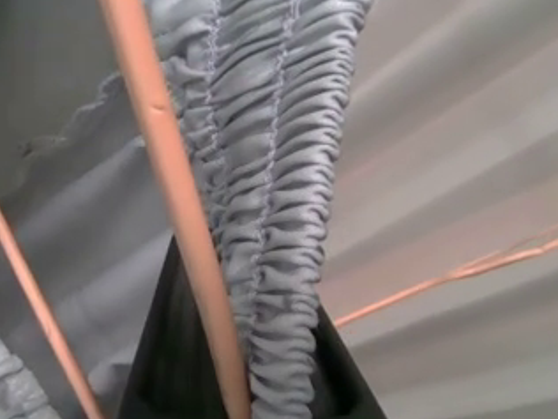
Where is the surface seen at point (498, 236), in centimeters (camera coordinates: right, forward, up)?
(36.6, 104.9, -4.8)

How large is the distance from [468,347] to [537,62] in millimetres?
493

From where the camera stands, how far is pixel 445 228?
1109 mm

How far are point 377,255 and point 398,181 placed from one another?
0.158 m

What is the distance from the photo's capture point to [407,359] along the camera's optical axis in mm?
1169

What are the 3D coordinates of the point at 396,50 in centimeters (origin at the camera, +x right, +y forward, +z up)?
(21.1, 114.7, 29.6)

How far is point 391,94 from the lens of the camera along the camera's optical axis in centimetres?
116.0

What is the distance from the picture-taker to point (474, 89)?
1.063 metres

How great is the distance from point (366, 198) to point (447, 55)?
30.6 cm

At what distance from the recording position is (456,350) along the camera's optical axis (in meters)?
1.106

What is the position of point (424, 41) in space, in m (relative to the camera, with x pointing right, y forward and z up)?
(0.253, 1.109, 0.299)

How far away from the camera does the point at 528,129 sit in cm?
100.6

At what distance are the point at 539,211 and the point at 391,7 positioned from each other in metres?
0.458

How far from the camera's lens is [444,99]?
109.9cm

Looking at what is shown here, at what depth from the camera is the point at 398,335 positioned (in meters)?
1.174

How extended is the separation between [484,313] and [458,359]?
0.103 metres

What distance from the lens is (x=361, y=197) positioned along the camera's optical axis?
1.231 meters
